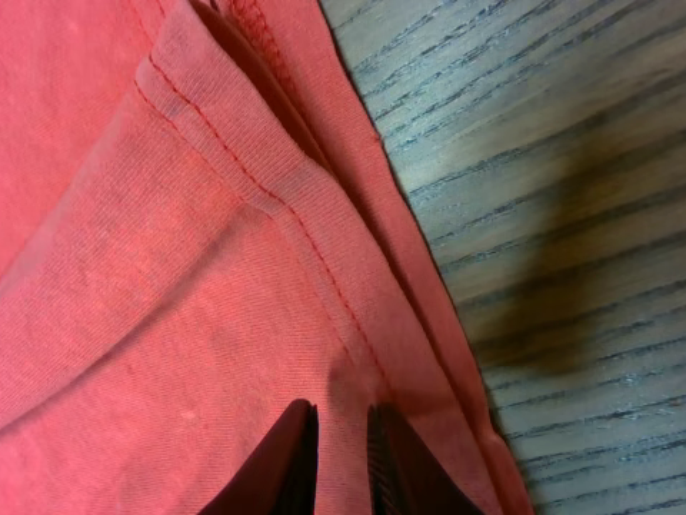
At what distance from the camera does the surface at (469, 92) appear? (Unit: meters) 0.090 meters.
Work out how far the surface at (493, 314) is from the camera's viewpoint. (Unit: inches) 3.9 inches.
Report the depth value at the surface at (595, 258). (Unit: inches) 3.5 inches.
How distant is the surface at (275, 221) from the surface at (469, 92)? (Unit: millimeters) 48 millimeters.
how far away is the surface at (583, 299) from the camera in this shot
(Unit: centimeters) 9.3 centimeters.
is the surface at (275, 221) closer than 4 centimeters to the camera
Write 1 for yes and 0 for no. 0
